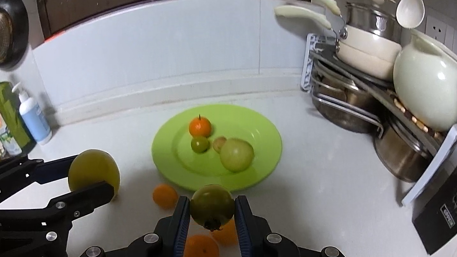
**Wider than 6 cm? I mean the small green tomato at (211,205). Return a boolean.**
false

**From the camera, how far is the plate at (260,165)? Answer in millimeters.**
285 mm, roughly.

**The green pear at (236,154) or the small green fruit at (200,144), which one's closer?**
It looks like the green pear is nearer.

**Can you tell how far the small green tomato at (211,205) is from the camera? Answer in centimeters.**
11.0 cm or so.

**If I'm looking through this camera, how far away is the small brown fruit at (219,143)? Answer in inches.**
I'd say 12.1 in.

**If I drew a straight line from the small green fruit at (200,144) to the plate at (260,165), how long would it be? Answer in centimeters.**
approx 10.1 cm

